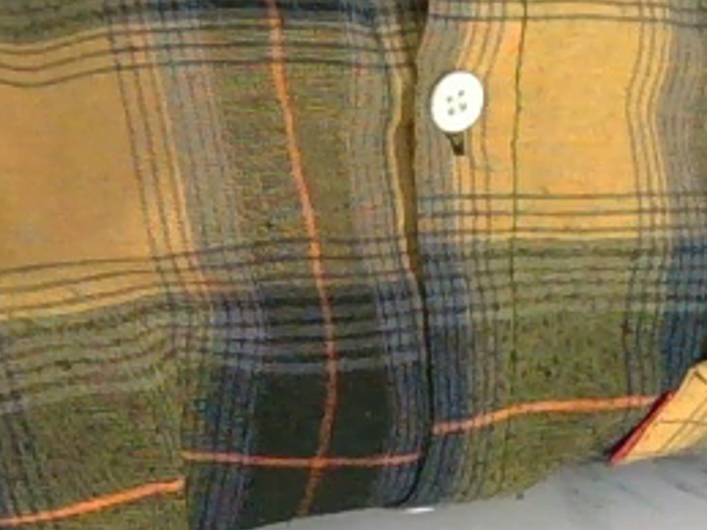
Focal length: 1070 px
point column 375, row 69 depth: 22 centimeters
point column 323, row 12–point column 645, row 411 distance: 12 centimeters
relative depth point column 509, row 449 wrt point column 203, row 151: 3 centimeters
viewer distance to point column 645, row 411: 26 centimeters
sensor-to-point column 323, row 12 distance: 22 centimeters
